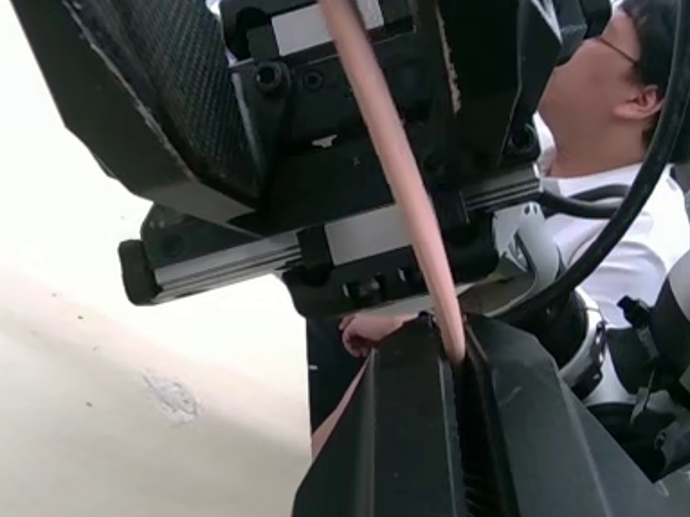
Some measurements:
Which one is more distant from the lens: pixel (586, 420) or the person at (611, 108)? the person at (611, 108)
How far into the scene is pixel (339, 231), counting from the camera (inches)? about 5 inches
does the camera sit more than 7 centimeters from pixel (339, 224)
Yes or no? yes
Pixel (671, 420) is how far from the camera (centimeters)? about 31 centimeters
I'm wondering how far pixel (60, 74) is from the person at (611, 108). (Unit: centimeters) about 92 centimeters
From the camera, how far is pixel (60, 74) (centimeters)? about 7 centimeters
